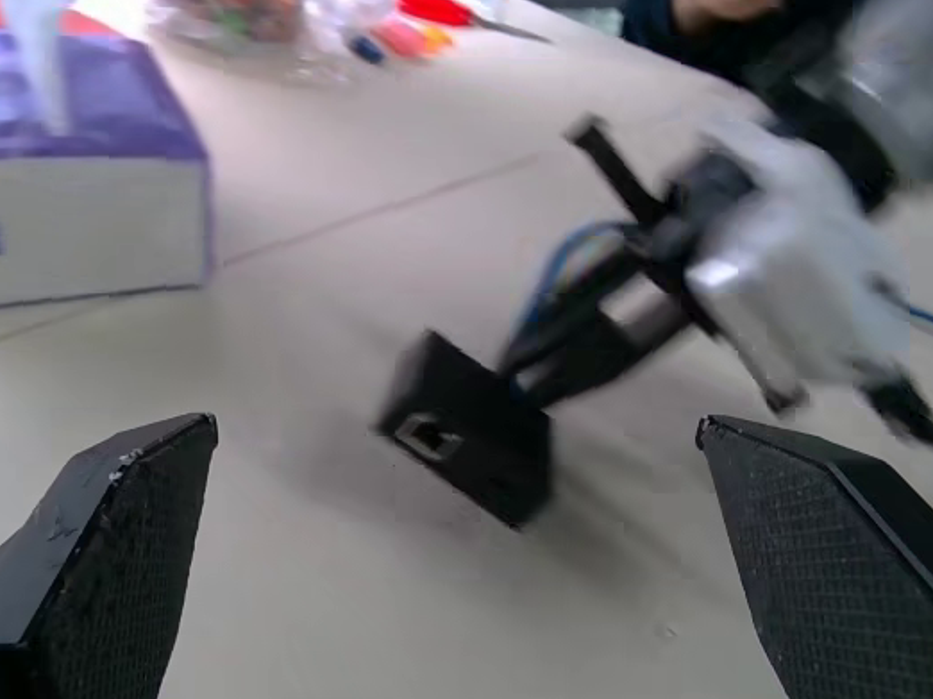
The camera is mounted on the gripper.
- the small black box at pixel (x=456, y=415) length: 5.9 centimeters
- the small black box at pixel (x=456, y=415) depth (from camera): 22.0 centimeters
